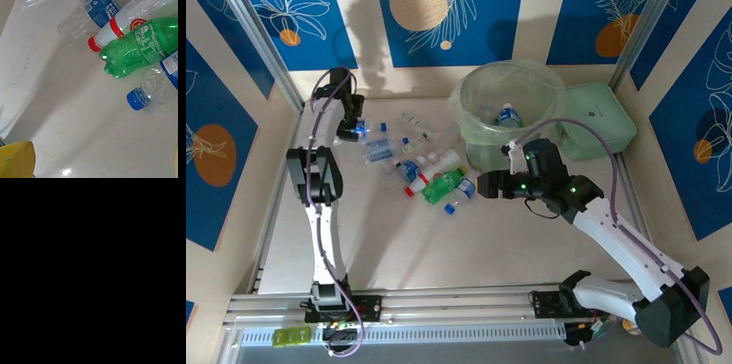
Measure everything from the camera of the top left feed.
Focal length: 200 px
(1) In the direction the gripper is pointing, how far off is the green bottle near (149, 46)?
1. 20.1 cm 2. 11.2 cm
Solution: 1. 20.1 cm
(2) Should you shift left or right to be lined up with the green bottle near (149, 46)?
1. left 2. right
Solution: 2. right
